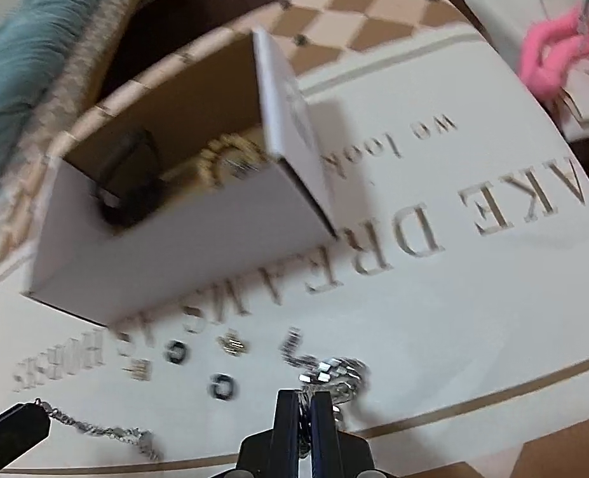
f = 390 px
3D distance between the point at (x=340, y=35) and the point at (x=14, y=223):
44.0 centimeters
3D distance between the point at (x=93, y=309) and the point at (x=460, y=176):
23.1 centimeters
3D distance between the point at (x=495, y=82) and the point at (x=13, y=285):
48.1 centimeters
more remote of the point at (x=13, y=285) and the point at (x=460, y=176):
the point at (x=13, y=285)
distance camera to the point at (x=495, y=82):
21.2 centimeters
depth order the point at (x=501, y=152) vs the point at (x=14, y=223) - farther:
the point at (x=14, y=223)
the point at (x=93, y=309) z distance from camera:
22.4 centimeters
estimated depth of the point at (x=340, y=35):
29.2 centimeters
